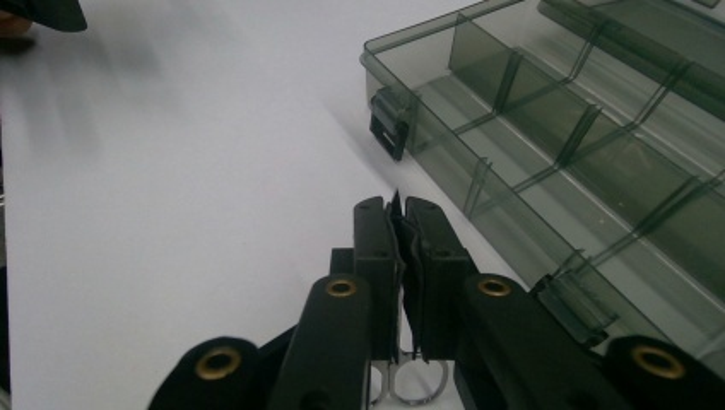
Camera distance of pixel x=471, y=105? In centimeters, please. Answer in JSON.
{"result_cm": 22.5}
i need the depth for pixel x=613, y=289
In centimeters, please. Answer in JSON.
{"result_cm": 10.8}
which one closer to camera, pixel x=48, y=118 or pixel x=245, y=354? Answer in JSON.
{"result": "pixel x=245, y=354"}
Is pixel x=378, y=139 further away from the camera than pixel x=476, y=248? Answer in JSON.
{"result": true}
Report the depth value at pixel x=183, y=132. In centimeters, please. Answer in JSON.
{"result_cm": 22.1}
